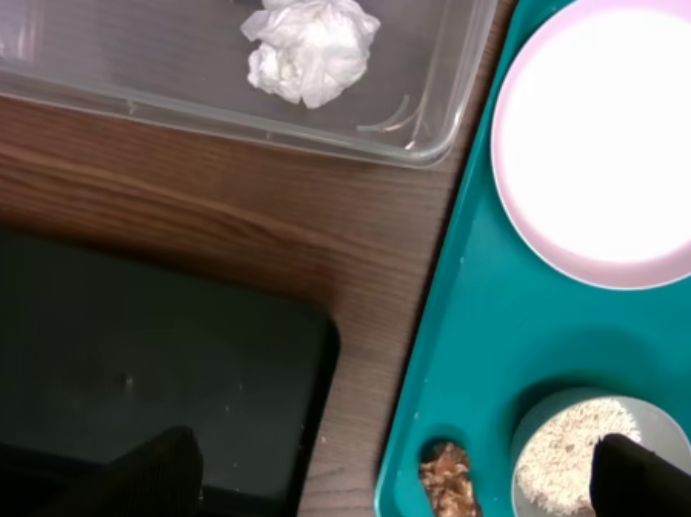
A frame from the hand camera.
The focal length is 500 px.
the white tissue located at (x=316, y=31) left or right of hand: Left.
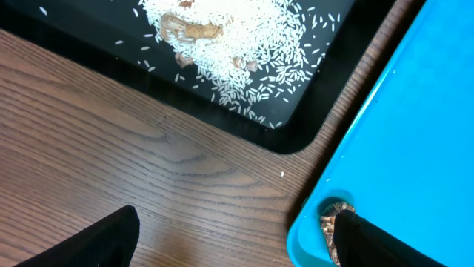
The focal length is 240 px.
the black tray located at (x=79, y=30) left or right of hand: Left.
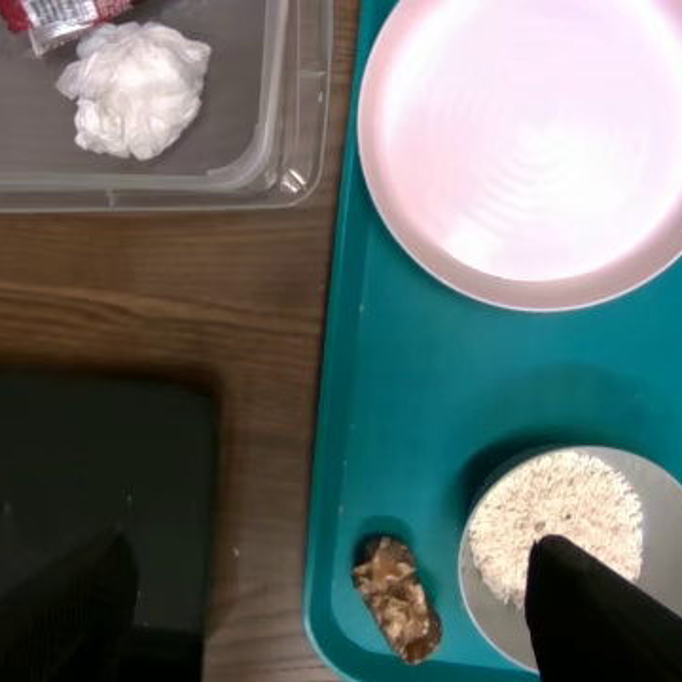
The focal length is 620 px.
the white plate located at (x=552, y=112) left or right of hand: Right.
